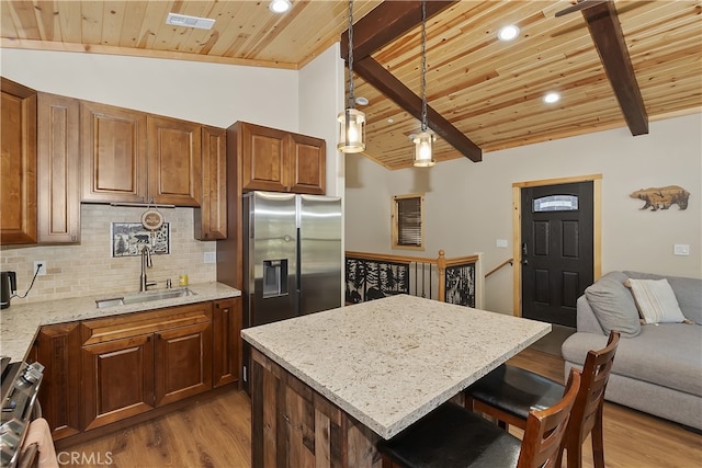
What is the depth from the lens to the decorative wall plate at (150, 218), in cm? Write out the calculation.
Edges: (140, 220), (163, 220)
Physical size across the view ~ 19.1 cm
Size in pixels = 163 - 140 = 23 px
Focal length ~ 330 px
Distance from the camera = focal length * physical size / size in pixels = 330 * 19.1 / 23 = 274.0 cm
